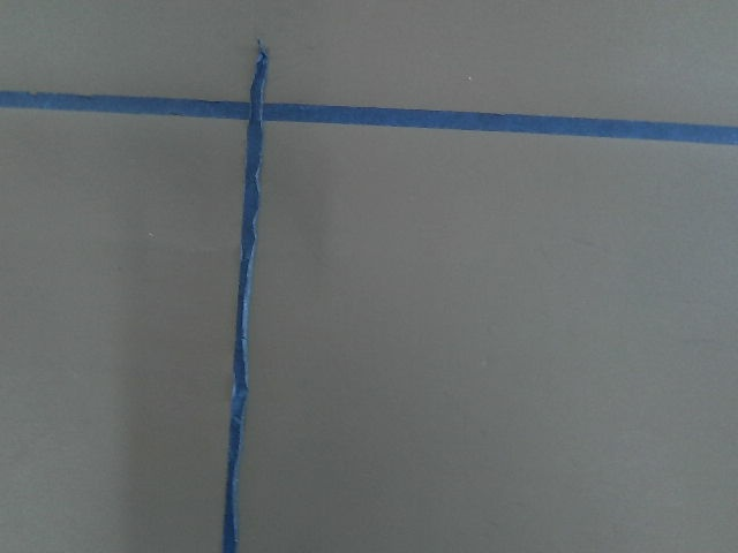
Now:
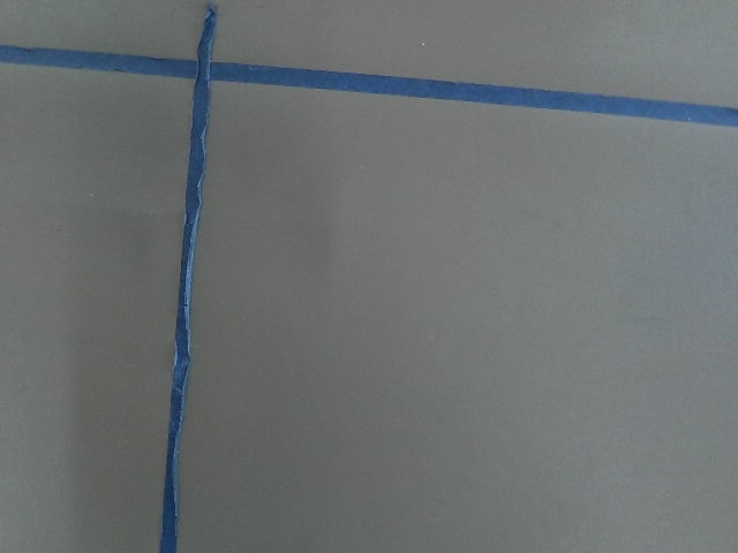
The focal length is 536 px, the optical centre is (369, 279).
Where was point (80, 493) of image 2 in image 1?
[144, 522]
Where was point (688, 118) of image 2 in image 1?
[736, 141]
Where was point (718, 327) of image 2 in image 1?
out of view
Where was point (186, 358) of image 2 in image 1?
[243, 389]
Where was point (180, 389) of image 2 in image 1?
[238, 419]
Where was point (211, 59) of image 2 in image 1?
[264, 100]
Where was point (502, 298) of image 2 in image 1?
[553, 325]
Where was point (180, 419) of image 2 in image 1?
[239, 449]
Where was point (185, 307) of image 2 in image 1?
[242, 339]
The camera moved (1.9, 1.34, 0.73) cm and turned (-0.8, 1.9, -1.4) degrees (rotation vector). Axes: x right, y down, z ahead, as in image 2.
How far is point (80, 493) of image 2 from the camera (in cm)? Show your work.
Match in image 1: (144, 522)
Lens distortion: small
With the camera's turn undone = (144, 522) rotated by (0.8, -1.9, 1.4) degrees = (118, 511)
Parallax in x = 118 − 80 = 38 px
Pixels from centre = 118 − 369 = -251 px
Depth = (focal length × move right − pixels from centre × move ahead) / parallax = (536 × 1.9 − (-251) × 0.73) / 38 = (1018.4 − (-183.23)) / 38 = 1201.63 / 38 = 31.6 cm
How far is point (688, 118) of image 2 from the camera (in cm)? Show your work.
Match in image 1: (736, 141)
Lens distortion: small
With the camera's turn undone = (736, 141) rotated by (0.8, -1.9, 1.4) degrees = (715, 145)
Parallax in x = 715 − 688 = 27 px
Pixels from centre = 715 − 369 = 346 px
Depth = (focal length × move right − pixels from centre × move ahead) / parallax = (536 × 1.9 − 346 × 0.73) / 27 = (1018.4 − 252.58) / 27 = 765.82 / 27 = 28.4 cm
